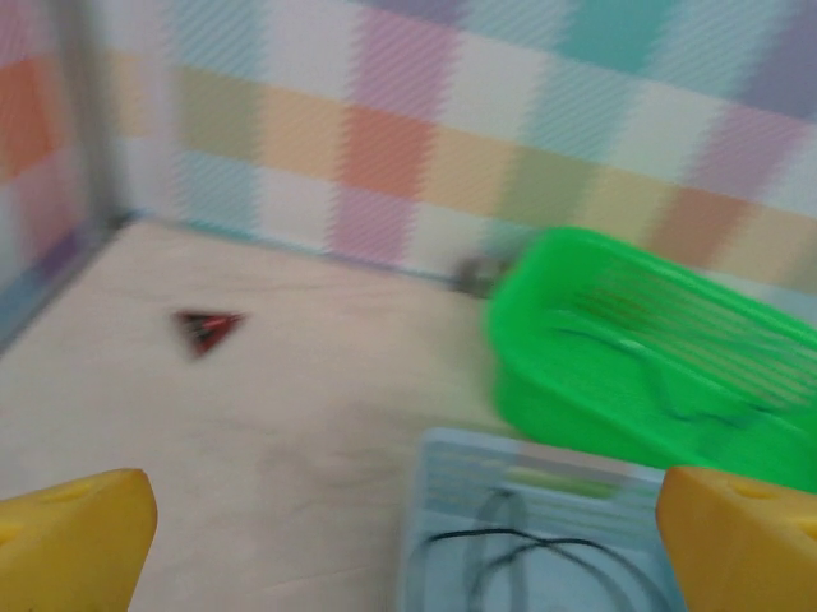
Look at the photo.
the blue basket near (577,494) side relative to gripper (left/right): Right
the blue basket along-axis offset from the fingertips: 18.1 centimetres
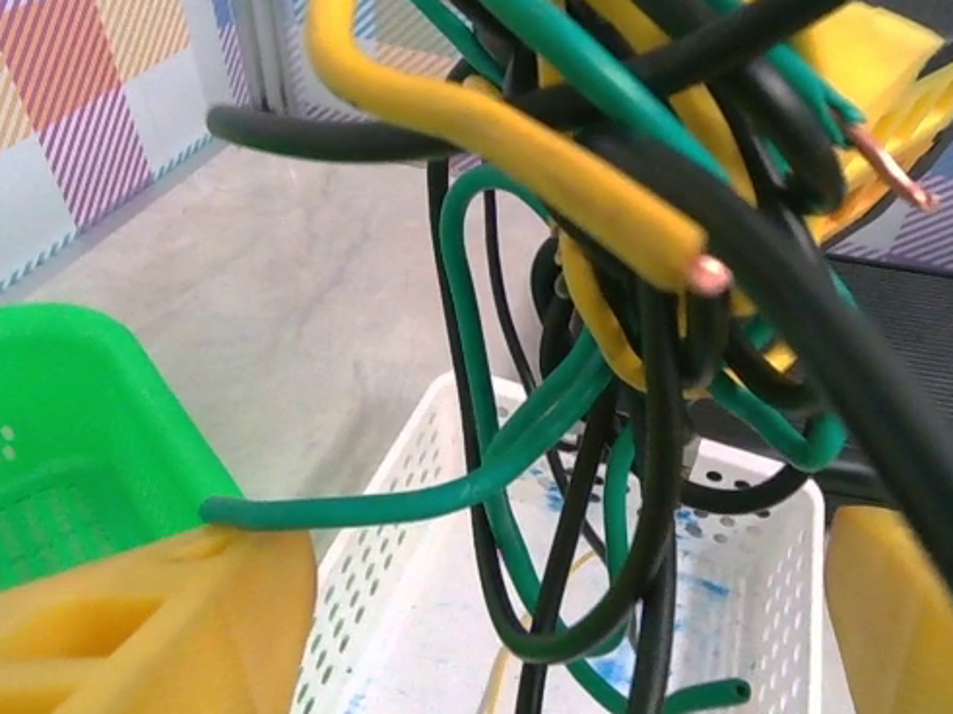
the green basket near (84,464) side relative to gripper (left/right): Left
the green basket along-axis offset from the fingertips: 27.0 centimetres
